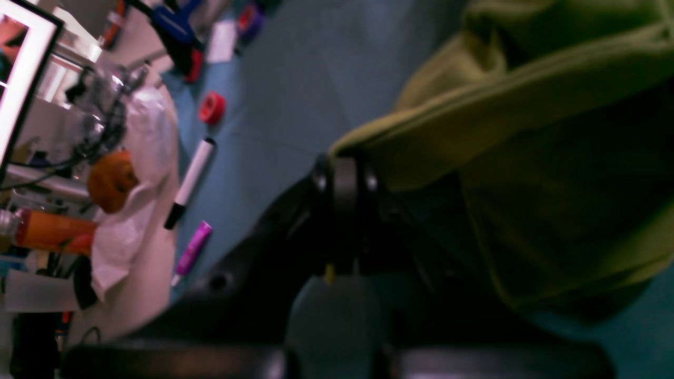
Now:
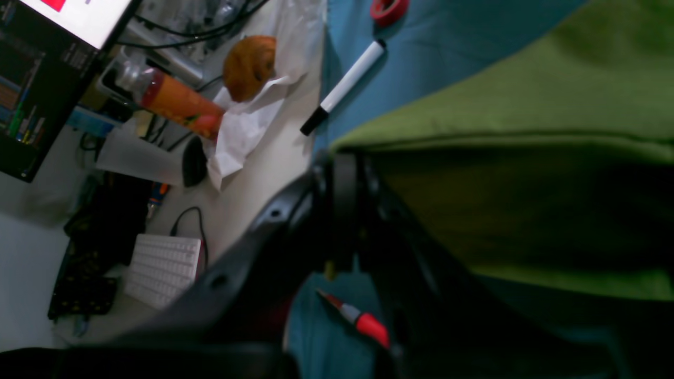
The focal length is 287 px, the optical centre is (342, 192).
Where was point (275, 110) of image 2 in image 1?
[149, 212]
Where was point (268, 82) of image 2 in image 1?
[133, 190]
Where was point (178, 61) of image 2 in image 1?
[60, 186]
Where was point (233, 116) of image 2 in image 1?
[105, 229]
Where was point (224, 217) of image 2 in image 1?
[119, 328]
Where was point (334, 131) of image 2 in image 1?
[191, 221]
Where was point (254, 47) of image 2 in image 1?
[112, 164]
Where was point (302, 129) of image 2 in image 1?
[165, 226]
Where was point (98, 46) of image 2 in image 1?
out of view
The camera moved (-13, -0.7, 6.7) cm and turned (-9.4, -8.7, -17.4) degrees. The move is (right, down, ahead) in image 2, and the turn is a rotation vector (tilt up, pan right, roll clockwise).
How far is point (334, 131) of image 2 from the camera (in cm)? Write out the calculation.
Match in image 1: (191, 221)
Lens distortion: small
Corrected for the turn = (191, 221) rotated by (9.4, 8.7, 17.4) degrees = (247, 136)
Parallax in x = 247 − 334 = -87 px
Pixels from centre = 247 − 342 = -95 px
Depth = (focal length × move right − pixels from centre × move ahead) / parallax = (287 × (-13) − (-95) × 6.7) / (-87) = (-3731 − (-636.5)) / (-87) = -3094.5 / (-87) = 35.6 cm
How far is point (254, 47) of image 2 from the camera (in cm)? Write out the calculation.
Match in image 1: (112, 164)
Lens distortion: small
Corrected for the turn = (112, 164) rotated by (9.4, 8.7, 17.4) degrees = (191, 62)
Parallax in x = 191 − 254 = -63 px
Pixels from centre = 191 − 342 = -151 px
Depth = (focal length × move right − pixels from centre × move ahead) / parallax = (287 × (-13) − (-151) × 6.7) / (-63) = (-3731 − (-1011.7)) / (-63) = -2719.3 / (-63) = 43.2 cm
